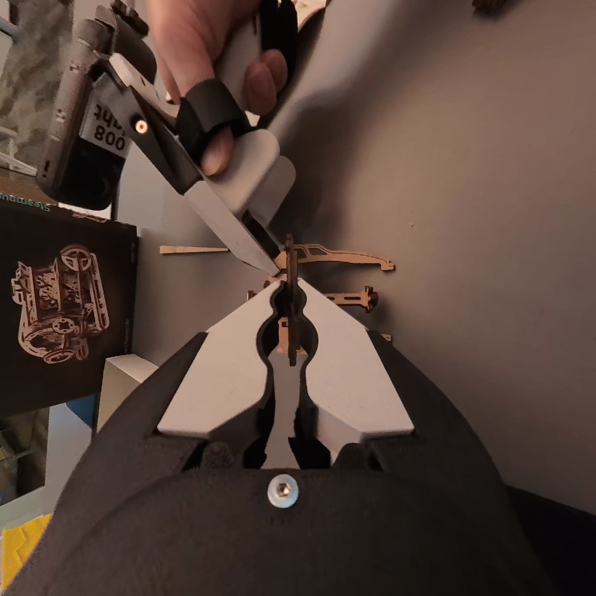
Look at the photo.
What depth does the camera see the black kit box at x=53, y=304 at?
About 0.255 m.
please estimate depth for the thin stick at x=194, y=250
About 0.268 m.
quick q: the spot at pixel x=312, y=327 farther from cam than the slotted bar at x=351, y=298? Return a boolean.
False
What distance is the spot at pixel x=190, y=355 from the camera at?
About 0.085 m.
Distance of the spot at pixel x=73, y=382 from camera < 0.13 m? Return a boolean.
False
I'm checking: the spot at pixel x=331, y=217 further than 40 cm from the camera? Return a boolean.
False
